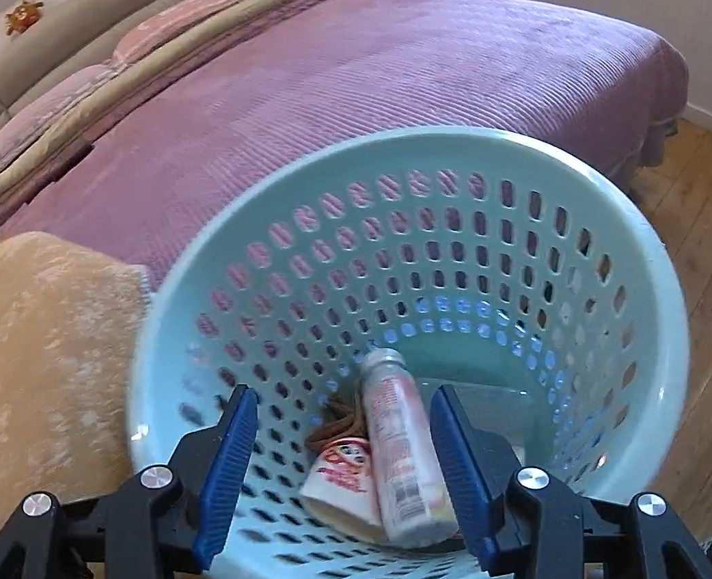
The depth of pixel (544,297) minus the depth of pixel (113,481) comes out to 3.4 inches.
Along the camera's viewing axis, pixel (167,232) is 23.9 inches out.
Between pixel (577,181) and pixel (490,464), the one lying at greater depth is pixel (577,181).
Checking pixel (155,240) against pixel (296,331), the one with less depth is pixel (296,331).
